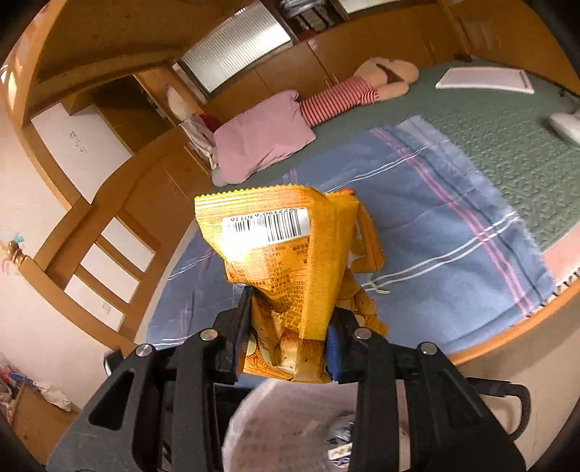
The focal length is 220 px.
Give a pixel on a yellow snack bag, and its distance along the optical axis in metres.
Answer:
(290,261), 0.087 metres

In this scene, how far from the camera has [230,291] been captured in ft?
1.715

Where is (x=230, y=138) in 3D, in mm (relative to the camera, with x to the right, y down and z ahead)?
(-299, -510, 1072)

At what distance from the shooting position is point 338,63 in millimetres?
1085

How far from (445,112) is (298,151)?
634 mm

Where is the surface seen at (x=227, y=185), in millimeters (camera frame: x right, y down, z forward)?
(-329, -276, 1172)

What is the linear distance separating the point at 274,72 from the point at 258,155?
723mm

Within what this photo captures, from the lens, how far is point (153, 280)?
74.0 centimetres

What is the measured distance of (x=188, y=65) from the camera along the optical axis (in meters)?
1.185

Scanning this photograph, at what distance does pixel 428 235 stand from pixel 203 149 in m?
1.300

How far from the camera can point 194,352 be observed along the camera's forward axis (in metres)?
0.064

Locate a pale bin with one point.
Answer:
(290, 425)

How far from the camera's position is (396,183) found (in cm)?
44.7

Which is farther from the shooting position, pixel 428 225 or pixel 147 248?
pixel 147 248

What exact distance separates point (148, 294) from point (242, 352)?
0.815 meters

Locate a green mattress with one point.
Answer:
[508,120]

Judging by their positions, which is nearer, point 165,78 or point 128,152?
point 165,78

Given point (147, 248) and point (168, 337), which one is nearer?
point (168, 337)

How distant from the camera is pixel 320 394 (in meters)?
0.248

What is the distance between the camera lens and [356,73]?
0.936m
